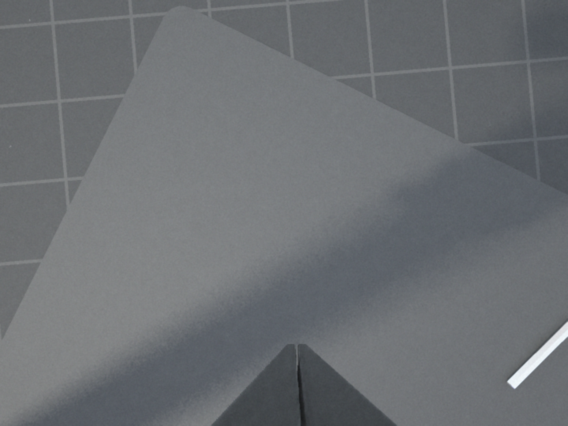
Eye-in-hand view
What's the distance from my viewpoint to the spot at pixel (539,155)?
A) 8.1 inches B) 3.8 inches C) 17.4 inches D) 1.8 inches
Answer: A
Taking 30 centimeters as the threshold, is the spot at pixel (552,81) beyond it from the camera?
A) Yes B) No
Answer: B
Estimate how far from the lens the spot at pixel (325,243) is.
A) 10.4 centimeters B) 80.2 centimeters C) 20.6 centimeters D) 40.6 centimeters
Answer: C
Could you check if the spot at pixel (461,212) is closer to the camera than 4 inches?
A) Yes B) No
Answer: B
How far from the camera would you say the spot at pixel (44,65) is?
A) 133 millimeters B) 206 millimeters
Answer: B
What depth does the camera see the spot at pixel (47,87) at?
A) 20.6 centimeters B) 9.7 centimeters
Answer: A
